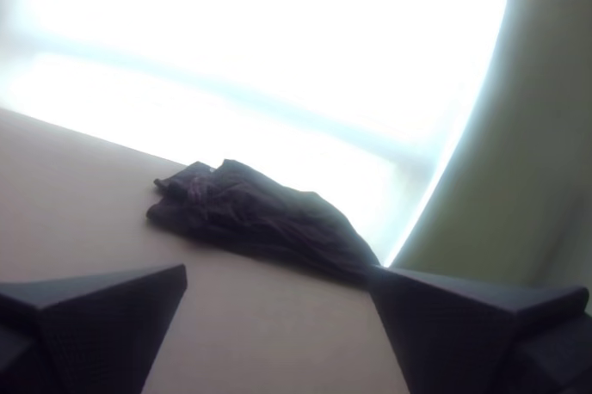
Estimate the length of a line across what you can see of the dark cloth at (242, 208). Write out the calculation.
True size ≈ 34.3 cm
Endpoints: (154, 184), (366, 242)
Size in pixels = √((366 − 154)² + (242 − 184)²) = 220 px
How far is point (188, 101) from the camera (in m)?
0.605
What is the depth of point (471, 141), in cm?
67.8
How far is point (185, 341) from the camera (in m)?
0.209
